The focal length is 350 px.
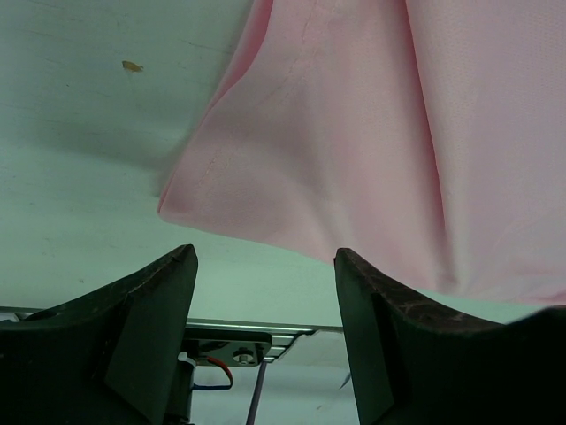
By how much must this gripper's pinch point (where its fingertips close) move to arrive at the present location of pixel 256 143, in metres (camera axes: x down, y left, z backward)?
(-0.049, 0.004, -0.005)

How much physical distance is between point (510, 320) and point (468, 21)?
30.7 cm

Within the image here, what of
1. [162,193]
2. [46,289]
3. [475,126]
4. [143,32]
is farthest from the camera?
[46,289]

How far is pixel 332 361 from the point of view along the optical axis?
0.39 metres

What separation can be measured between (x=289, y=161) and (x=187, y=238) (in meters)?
0.08

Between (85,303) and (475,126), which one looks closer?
(85,303)

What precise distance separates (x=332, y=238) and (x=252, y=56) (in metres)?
0.12

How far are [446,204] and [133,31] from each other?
0.16m

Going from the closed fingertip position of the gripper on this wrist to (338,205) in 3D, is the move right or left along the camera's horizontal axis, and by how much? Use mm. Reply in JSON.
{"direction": "right", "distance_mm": 39}

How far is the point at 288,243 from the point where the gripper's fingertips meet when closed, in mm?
63

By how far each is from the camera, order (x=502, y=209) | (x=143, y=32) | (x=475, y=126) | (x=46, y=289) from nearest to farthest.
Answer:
(x=143, y=32), (x=475, y=126), (x=502, y=209), (x=46, y=289)

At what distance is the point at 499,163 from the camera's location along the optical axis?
174 millimetres

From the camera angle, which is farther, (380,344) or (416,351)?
(380,344)

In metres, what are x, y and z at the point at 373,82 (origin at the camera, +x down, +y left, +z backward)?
(-0.053, -0.039, -0.137)

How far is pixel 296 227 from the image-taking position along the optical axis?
20.1 cm

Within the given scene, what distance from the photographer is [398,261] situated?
0.768ft

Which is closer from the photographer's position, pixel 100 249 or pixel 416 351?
pixel 416 351

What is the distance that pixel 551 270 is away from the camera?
0.26m

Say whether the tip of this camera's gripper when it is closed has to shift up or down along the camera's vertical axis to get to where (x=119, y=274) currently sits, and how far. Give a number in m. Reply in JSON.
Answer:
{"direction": "down", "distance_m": 0.022}

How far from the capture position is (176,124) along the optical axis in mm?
146

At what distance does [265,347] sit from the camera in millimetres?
334

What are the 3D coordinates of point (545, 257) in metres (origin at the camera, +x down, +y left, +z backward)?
(0.029, -0.191, -0.244)

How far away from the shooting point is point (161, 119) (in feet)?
0.47

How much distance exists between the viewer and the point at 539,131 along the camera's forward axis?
161 millimetres

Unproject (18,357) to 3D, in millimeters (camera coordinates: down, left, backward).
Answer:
(21, 38, -51)

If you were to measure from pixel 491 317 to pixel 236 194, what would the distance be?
0.28 metres

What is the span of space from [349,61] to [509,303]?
10.86 inches
